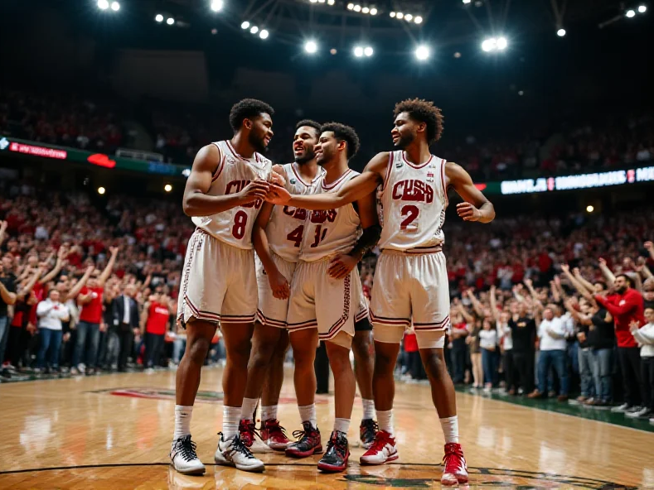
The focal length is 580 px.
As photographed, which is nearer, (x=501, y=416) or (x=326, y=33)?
(x=501, y=416)

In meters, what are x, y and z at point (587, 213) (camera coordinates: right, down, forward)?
(9.87, -1.18, 21.87)

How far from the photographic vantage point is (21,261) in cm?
1365

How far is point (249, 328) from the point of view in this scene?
152 inches

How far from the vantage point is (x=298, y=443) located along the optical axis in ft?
13.7

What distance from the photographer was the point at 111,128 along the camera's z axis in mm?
22953

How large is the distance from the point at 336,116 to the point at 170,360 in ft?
51.3

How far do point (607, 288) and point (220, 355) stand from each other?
478 inches

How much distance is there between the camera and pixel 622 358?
8.32 metres

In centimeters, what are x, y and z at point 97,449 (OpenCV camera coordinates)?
(-155, 138, 390)

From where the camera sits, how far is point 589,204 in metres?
22.2

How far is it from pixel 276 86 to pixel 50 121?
9.83 meters

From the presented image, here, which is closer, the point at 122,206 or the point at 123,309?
the point at 123,309

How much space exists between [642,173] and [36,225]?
18.8 m

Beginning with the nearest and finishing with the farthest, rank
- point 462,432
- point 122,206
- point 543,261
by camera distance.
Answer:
point 462,432 < point 543,261 < point 122,206

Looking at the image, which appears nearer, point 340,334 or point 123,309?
point 340,334

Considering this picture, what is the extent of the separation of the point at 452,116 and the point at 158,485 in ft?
85.4

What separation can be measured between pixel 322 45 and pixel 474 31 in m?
6.13

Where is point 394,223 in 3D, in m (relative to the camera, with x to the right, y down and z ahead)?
(0.48, -0.15, 4.07)

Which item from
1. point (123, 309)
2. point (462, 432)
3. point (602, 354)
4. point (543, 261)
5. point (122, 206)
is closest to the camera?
point (462, 432)

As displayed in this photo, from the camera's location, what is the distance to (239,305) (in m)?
3.82

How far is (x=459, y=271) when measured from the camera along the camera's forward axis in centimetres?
1962

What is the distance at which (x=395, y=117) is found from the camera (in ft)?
14.5
